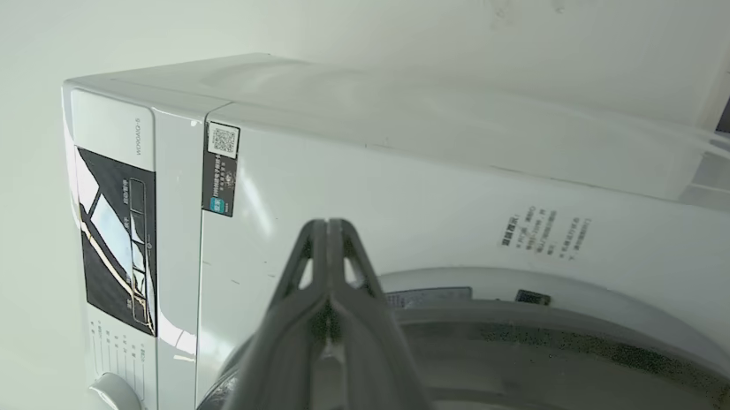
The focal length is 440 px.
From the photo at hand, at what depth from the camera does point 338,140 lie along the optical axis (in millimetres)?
286

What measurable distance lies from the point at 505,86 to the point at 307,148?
0.649 metres

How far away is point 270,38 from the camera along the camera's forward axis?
0.839 meters

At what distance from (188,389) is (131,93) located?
270 mm

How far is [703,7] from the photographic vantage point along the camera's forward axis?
2.508 feet

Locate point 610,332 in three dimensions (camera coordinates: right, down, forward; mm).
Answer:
(134, 70, 250)

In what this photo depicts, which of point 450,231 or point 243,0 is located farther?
point 243,0

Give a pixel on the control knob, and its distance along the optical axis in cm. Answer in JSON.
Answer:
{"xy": [117, 403], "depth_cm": 40.3}

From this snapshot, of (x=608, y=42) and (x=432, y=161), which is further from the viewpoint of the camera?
(x=608, y=42)

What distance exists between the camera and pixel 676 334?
300mm

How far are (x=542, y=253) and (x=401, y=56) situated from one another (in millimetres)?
619

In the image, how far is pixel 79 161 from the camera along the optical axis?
351 mm

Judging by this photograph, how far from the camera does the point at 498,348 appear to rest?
26.4cm

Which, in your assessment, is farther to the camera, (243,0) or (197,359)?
(243,0)

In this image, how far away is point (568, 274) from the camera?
301mm

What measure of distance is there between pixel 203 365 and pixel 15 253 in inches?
38.59

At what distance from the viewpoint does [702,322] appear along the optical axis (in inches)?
12.10

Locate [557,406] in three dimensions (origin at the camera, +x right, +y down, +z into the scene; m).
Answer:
(0.122, 0.129, 0.289)
